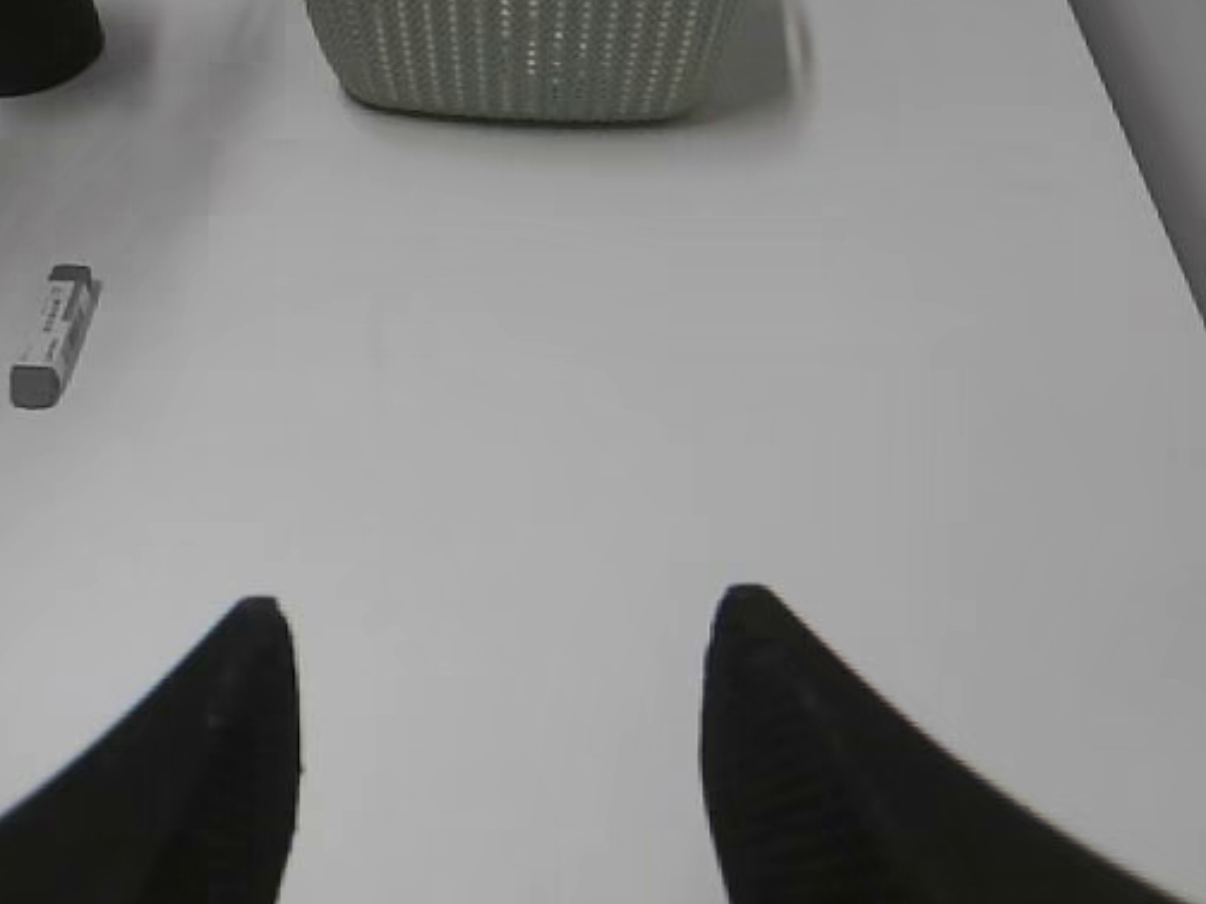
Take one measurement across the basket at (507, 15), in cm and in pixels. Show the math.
True size ≈ 17.1 cm
Edge pixels: (310, 15), (737, 15)
Size in the image = 737 - 310 = 427 px
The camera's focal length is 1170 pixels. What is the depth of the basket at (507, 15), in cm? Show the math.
Distance = focal length · true size / size in the image = 1170 · 17.1 / 427 = 46.9 cm
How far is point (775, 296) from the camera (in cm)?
45.0
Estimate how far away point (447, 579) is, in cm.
37.1
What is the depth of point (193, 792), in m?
0.083
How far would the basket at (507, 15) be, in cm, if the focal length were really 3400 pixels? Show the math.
Distance = focal length · true size / size in the image = 3400 · 17.1 / 427 = 136.2 cm
